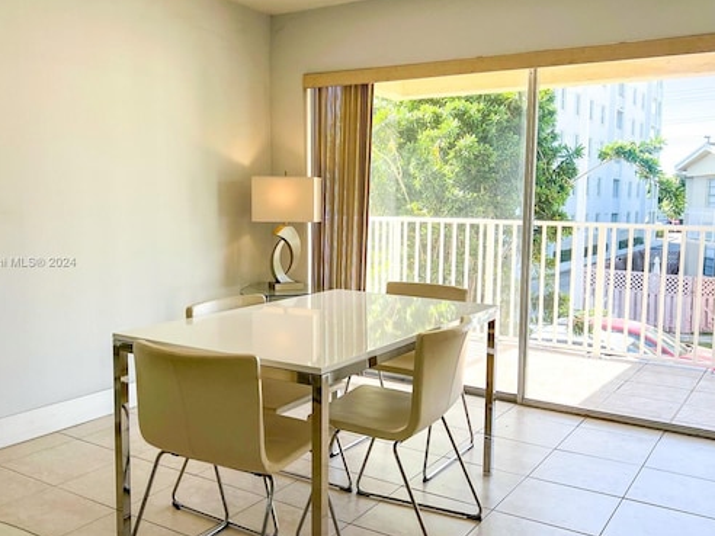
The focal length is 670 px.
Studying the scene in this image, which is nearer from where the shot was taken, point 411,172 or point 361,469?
point 361,469

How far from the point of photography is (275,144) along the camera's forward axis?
4963 millimetres

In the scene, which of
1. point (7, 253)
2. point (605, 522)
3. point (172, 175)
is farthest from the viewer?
point (172, 175)

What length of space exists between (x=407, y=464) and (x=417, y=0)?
9.28 ft

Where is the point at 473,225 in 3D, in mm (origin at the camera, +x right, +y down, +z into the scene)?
(805, -294, 4673)

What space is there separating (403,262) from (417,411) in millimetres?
2874

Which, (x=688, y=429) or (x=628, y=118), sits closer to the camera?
(x=688, y=429)

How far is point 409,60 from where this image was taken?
4316 millimetres

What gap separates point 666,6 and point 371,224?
2312 millimetres

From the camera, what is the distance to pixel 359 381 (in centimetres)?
468

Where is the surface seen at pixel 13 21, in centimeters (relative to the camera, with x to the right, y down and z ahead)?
(-168, -121, 327)

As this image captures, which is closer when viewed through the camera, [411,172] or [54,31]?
[54,31]

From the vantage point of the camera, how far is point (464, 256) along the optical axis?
4.84 meters

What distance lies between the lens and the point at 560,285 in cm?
538

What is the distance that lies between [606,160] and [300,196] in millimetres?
2252

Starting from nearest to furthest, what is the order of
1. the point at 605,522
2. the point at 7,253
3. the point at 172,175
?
1. the point at 605,522
2. the point at 7,253
3. the point at 172,175

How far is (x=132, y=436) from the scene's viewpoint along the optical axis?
3557 mm

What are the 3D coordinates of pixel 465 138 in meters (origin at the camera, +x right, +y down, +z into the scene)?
(0.73, -0.87, 4.51)

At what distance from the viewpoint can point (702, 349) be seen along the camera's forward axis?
4.99 metres

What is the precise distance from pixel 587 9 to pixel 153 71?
2523 mm

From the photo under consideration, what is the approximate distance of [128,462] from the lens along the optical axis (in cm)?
235

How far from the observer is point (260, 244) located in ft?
16.2

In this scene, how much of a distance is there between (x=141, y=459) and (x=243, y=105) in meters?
2.55
